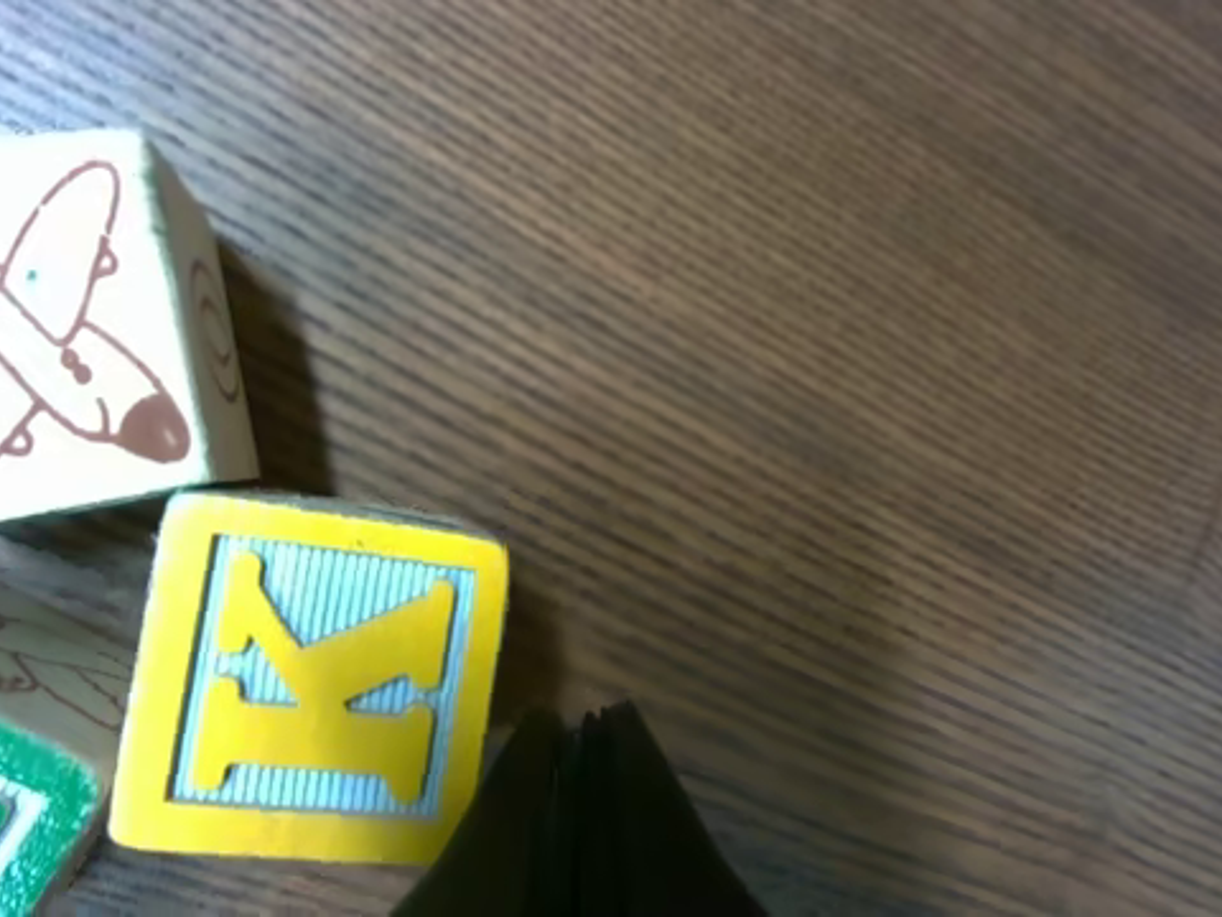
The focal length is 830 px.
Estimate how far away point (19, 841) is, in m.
0.065
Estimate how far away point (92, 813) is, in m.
0.067
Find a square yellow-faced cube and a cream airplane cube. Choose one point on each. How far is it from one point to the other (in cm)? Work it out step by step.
Square yellow-faced cube: pixel (327, 602), depth ≈ 7.1 cm
Cream airplane cube: pixel (6, 370), depth ≈ 6.5 cm
Offset across the image ≈ 3.1 cm
Depth offset = 7.1 − 6.5 = 0.6 cm
Distance = √(offset across the image² + depth offset²) = √(3.1² + 0.6²) = 3.2 cm
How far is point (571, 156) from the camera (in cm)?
11.0
